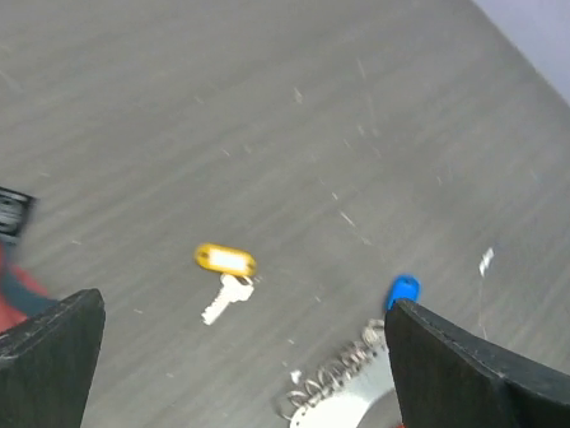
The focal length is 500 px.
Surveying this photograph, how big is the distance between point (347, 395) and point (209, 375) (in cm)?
11.2

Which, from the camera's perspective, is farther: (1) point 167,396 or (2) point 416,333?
(1) point 167,396

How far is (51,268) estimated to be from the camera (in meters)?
0.352

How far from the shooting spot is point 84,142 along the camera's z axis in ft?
1.324

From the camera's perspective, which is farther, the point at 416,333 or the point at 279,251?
the point at 279,251

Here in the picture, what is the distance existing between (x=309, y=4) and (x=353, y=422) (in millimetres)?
435

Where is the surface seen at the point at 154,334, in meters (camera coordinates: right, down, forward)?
(-0.096, 0.089, 0.357)

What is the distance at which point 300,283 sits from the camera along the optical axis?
41.7 cm

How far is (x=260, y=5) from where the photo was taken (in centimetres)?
54.0

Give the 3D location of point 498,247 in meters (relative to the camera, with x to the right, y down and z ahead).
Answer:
(0.212, 0.034, 0.510)

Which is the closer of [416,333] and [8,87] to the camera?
[416,333]

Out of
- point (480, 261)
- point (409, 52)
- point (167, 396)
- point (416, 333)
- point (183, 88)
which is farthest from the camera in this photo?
point (409, 52)

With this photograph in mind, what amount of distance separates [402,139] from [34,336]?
0.473 m

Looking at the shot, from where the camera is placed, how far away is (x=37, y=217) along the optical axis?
0.364 m

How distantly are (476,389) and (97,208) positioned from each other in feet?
1.137

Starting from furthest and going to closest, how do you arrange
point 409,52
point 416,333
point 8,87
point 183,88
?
point 409,52, point 183,88, point 8,87, point 416,333

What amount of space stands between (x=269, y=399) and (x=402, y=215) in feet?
0.719

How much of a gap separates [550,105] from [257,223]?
1.419ft

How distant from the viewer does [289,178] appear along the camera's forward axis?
458 millimetres

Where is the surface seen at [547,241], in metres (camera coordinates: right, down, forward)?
(0.275, 0.029, 0.538)

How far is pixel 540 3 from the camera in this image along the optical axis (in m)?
0.671

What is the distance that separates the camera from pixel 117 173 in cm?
40.2

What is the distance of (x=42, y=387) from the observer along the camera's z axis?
0.328ft
